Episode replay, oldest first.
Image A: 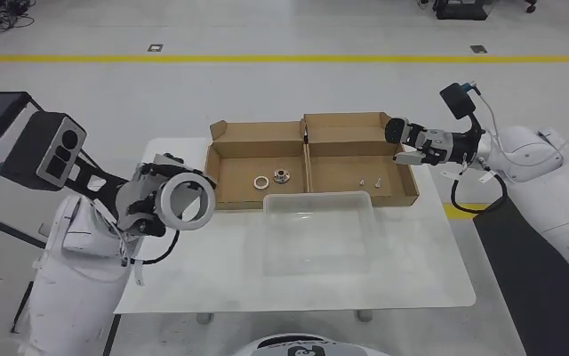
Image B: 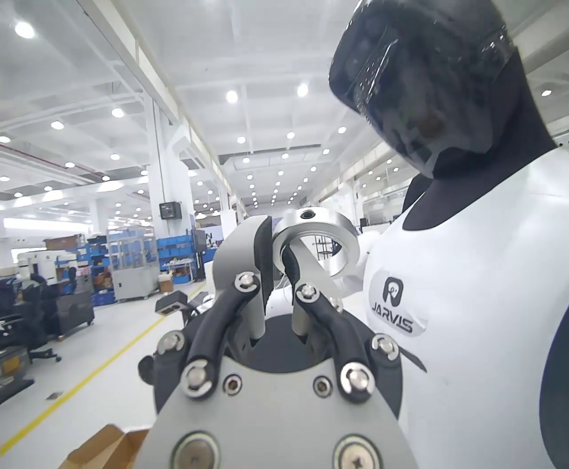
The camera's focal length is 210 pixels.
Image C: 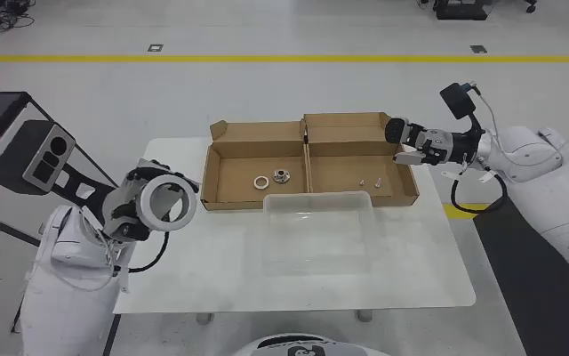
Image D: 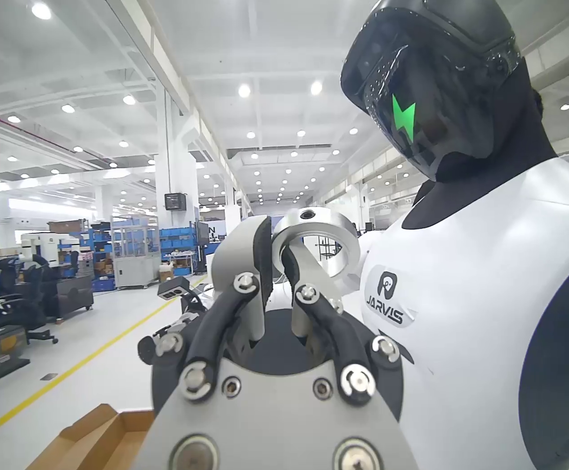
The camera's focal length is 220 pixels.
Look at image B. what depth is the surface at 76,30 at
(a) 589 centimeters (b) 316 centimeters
(b)
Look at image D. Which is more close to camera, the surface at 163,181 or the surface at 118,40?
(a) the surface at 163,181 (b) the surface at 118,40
(b)
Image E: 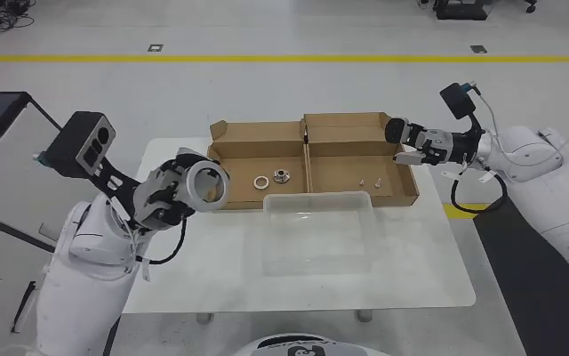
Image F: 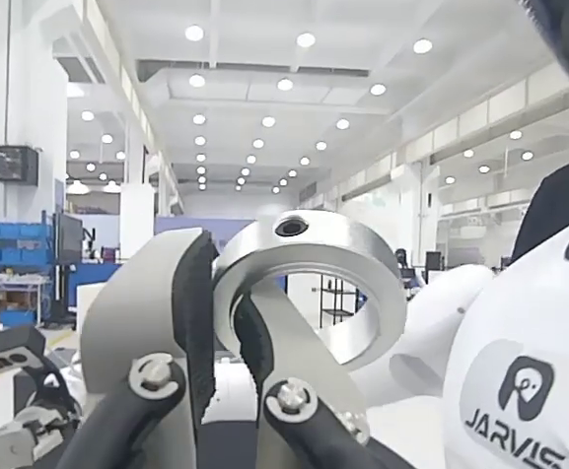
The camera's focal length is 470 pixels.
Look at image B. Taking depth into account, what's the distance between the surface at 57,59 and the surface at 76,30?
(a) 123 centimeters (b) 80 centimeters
(b)
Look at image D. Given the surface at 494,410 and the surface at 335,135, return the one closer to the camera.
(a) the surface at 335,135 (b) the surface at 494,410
(b)
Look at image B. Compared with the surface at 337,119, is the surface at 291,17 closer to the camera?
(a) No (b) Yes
(b)
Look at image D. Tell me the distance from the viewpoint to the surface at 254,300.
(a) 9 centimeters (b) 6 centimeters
(a)
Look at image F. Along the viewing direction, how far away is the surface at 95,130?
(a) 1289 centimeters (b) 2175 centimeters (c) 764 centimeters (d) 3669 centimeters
(c)
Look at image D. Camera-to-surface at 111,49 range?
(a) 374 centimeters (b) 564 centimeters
(a)
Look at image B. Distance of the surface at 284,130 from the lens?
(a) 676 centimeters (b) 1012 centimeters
(a)
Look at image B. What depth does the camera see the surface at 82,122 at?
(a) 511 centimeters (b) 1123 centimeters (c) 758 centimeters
(a)
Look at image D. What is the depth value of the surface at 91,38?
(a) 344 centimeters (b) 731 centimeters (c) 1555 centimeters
(a)
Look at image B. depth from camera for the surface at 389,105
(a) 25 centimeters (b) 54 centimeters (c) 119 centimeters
(a)
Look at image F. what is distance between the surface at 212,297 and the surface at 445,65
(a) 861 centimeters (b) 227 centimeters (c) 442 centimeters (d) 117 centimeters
(a)
